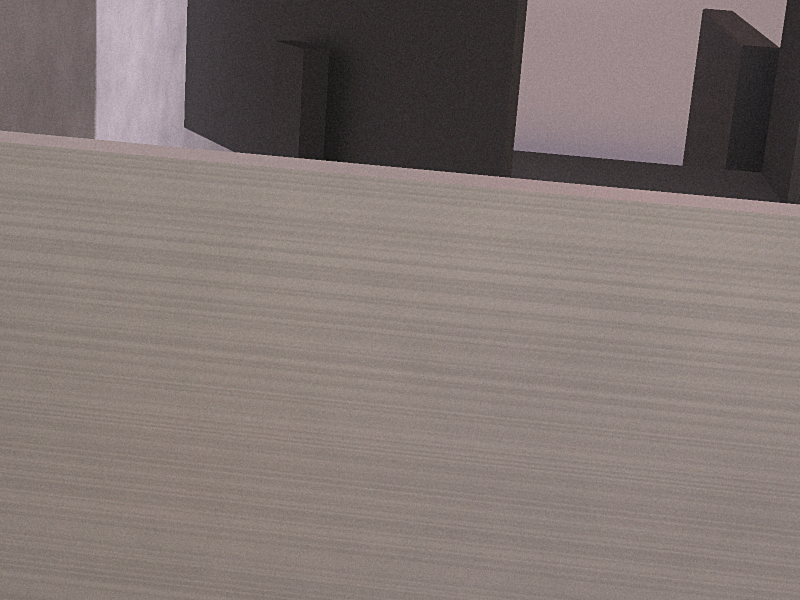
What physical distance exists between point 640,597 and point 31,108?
96.5cm

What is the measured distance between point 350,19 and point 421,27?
11.5 centimetres

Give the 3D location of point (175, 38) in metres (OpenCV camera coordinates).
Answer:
(-0.288, -0.336, 1.818)

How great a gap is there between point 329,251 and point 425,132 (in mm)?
616

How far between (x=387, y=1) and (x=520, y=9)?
0.593 ft

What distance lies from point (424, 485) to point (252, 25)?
0.91m

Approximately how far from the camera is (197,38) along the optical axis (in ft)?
4.84

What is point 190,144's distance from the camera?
76.78 inches

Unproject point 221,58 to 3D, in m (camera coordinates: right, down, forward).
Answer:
(-0.180, -0.243, 1.428)

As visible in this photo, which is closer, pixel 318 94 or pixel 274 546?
pixel 274 546

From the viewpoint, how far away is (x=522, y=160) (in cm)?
228.3

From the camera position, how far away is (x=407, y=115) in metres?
1.12

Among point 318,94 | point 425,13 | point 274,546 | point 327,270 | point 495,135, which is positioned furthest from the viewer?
point 318,94

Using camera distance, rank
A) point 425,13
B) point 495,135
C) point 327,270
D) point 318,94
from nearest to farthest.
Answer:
point 327,270, point 495,135, point 425,13, point 318,94

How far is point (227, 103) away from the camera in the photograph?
1425mm

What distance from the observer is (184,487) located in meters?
0.53

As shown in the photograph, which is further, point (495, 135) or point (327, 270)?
point (495, 135)

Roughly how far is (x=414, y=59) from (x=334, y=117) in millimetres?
143

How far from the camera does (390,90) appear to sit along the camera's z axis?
114.5 centimetres

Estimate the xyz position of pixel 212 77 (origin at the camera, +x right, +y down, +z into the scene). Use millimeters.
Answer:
(-192, -228, 1452)

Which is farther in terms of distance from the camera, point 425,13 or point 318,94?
point 318,94

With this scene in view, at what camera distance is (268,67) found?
4.383ft

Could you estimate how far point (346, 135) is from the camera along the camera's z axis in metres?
1.22
